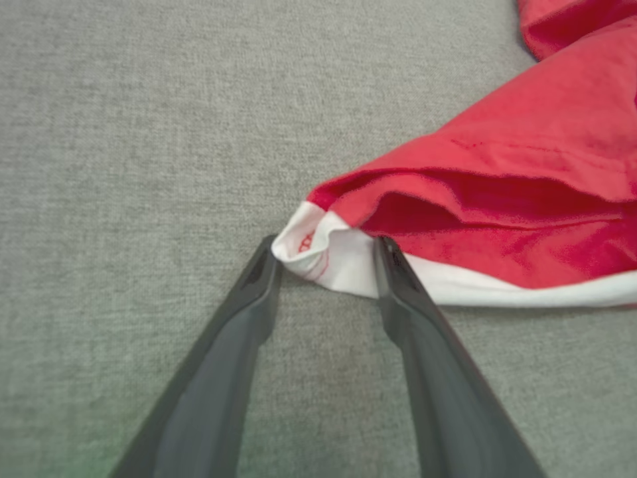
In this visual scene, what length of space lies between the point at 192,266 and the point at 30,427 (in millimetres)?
48

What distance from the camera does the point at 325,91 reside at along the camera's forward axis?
12.7cm

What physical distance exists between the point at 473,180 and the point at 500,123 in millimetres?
28

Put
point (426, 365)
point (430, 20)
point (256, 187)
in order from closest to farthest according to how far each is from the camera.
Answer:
point (426, 365), point (256, 187), point (430, 20)

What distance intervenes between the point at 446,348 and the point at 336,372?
3.3 cm

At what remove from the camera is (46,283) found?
78 mm

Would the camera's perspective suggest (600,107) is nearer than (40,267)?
No

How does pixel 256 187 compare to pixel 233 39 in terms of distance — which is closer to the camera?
pixel 256 187

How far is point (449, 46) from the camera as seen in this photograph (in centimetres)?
16.8

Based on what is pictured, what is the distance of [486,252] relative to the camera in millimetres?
113

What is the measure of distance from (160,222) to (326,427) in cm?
7.1

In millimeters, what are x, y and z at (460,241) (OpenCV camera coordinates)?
(49, 1, 112)

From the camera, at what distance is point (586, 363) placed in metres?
0.112

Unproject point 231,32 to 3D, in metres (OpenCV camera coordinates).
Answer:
(-0.036, -0.086, 0.130)

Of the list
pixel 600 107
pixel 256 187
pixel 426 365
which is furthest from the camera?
pixel 600 107

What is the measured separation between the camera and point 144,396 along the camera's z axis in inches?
2.97

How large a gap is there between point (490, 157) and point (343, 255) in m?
0.056

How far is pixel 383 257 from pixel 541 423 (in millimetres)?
74

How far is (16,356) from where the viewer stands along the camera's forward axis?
0.071m

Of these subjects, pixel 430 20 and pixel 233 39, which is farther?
pixel 430 20

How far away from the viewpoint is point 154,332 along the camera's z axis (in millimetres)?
80

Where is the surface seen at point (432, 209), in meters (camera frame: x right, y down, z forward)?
(0.038, -0.010, 0.106)

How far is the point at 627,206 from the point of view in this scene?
0.396ft
